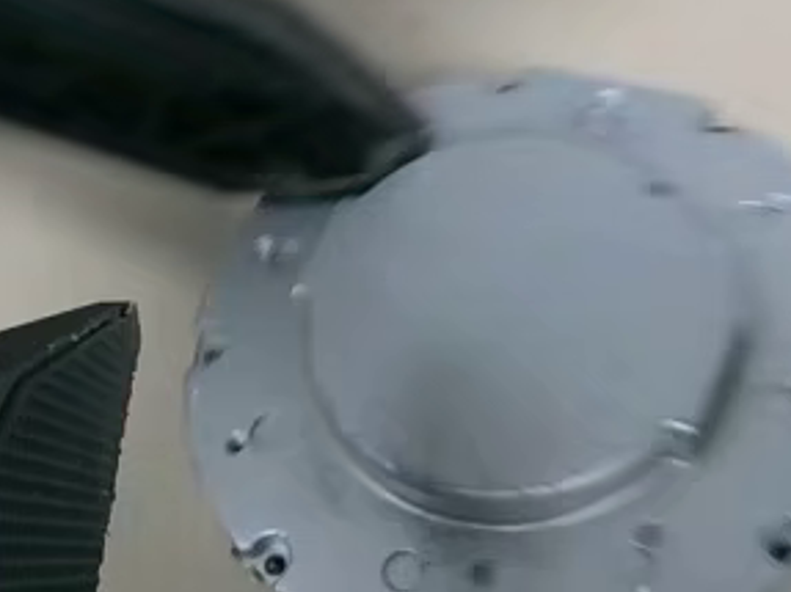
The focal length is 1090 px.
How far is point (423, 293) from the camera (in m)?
0.149
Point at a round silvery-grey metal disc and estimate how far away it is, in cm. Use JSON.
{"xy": [536, 408], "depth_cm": 13.9}
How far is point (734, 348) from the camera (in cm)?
14.1
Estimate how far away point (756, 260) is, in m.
0.148
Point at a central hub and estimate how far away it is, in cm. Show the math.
Location: (525, 312)
Endpoints: (330, 416), (712, 230)
Size in pixels = √((712 − 330)² + (416 − 230)²) = 425 px
Physical size ≈ 5.7 cm
Depth = focal length × physical size ÷ size in pixels = 1090 × 5.7 ÷ 425 = 14.6 cm
